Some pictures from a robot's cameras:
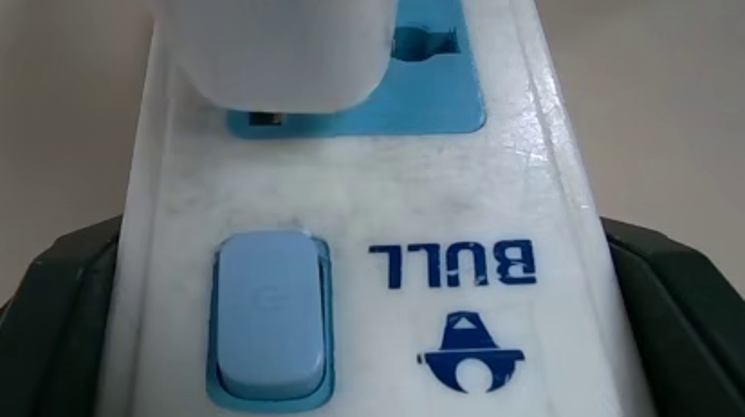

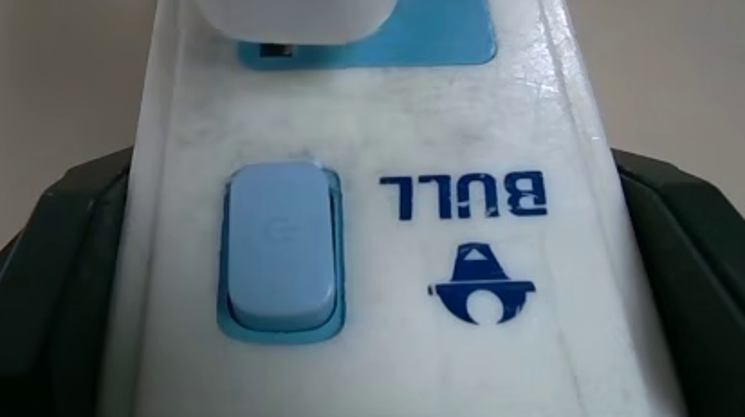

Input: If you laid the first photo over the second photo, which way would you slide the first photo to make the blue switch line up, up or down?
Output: up
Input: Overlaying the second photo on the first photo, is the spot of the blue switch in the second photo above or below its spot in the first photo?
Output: above
